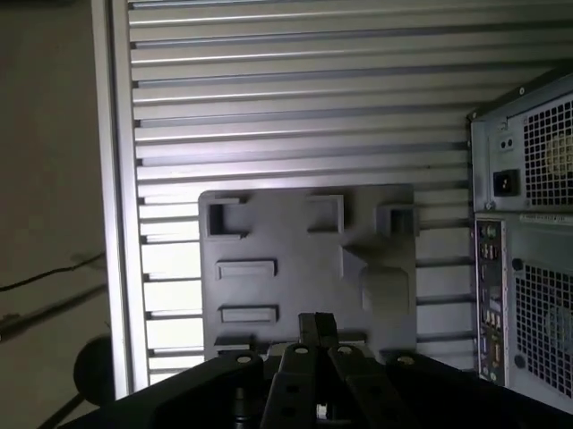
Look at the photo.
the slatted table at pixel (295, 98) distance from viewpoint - 0.358 m
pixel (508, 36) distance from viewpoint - 0.355 m
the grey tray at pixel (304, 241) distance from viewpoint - 0.354 m
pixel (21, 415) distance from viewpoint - 1.183 m
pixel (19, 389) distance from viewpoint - 1.178 m
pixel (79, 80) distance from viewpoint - 1.153 m
